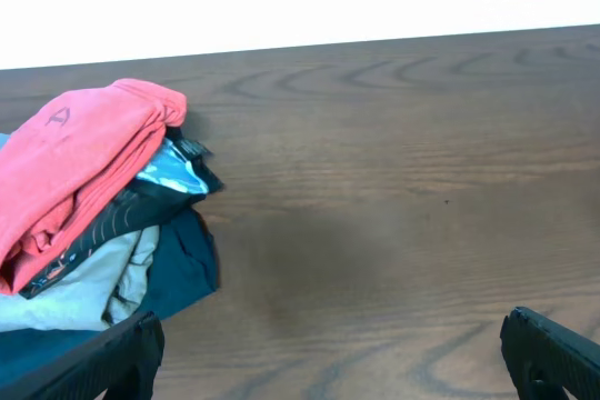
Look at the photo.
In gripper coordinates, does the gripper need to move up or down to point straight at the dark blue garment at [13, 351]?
down
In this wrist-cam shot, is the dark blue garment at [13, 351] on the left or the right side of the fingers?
left
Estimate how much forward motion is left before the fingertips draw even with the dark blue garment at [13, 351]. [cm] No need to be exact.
17 cm
